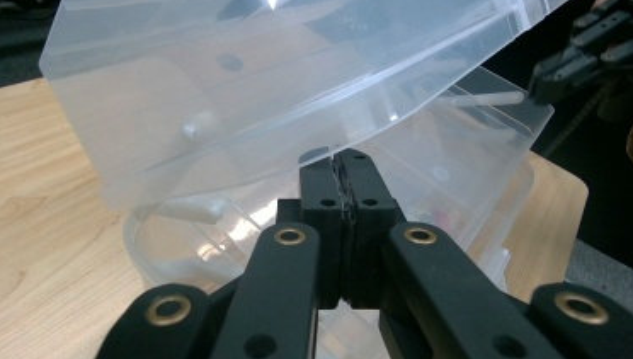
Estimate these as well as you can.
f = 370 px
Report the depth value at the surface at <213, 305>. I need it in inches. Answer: 2.5 in
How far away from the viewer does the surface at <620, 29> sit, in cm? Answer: 27.2 cm
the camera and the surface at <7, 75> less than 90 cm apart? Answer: no
